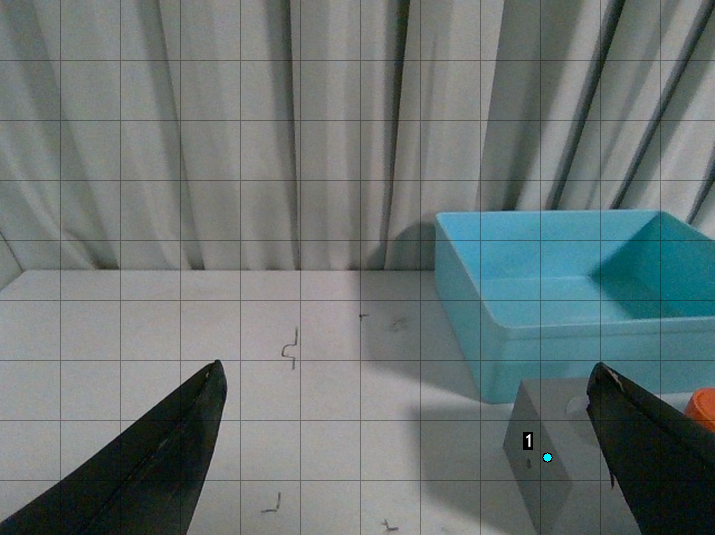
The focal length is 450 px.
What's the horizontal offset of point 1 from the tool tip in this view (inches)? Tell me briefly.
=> Around 4.8 in right.
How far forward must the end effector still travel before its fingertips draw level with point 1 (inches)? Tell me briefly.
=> Roughly 4.8 in.
